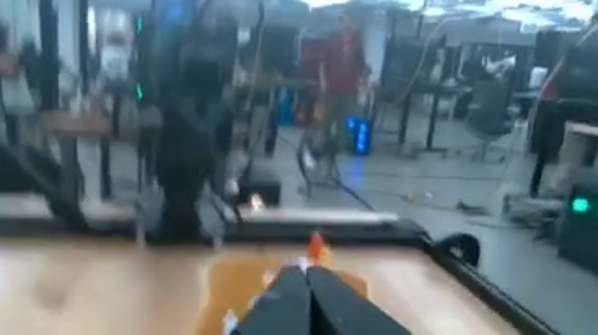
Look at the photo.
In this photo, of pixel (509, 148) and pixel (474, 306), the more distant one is pixel (509, 148).
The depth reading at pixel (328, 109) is 14.4 feet.
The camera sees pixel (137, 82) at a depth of 1.9 feet.
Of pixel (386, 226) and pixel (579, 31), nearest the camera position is pixel (386, 226).
